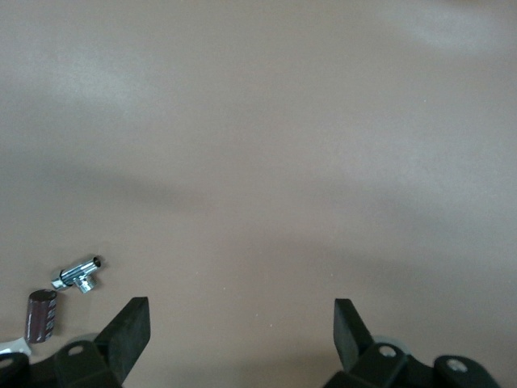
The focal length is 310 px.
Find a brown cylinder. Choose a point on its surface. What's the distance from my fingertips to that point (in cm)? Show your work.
Where the fingertips would meet: at (241, 315), depth ≈ 16.4 cm
Brown cylinder: at (38, 323), depth ≈ 39.4 cm
Ahead = object depth - fingertip depth = 39.4 - 16.4 = 23.0 cm
Right of the fingertips ≈ -27.2 cm
Down from the fingertips ≈ 9.8 cm
Distance = √(ahead² + right² + down²) = √(23.0² + (-27.2)² + 9.8²) = 36.9 cm
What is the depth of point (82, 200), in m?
0.392
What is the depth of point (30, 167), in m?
0.382
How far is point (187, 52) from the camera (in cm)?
36.7
